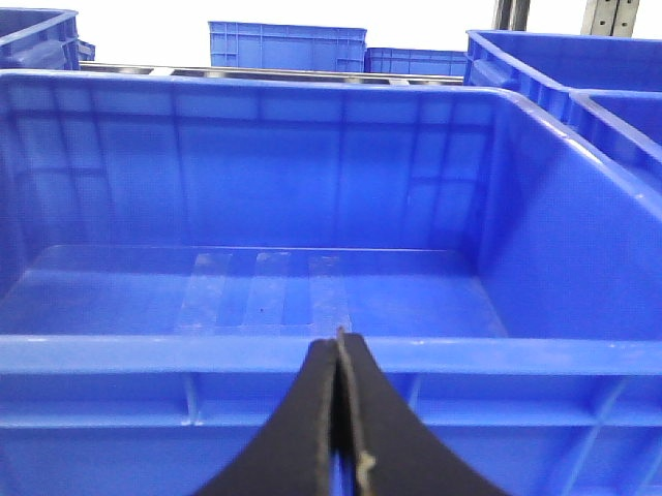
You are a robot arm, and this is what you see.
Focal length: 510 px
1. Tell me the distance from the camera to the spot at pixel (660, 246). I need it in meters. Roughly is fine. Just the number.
0.24
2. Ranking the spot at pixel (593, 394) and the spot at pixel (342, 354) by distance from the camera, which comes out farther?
spot at pixel (593, 394)
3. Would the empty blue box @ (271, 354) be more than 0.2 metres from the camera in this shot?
nope
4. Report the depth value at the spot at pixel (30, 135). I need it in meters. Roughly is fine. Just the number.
0.42
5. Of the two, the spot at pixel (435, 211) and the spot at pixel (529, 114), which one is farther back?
spot at pixel (435, 211)
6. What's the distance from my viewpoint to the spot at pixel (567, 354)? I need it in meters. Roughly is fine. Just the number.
0.16
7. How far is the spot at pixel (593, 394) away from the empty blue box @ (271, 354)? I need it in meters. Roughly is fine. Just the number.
0.10
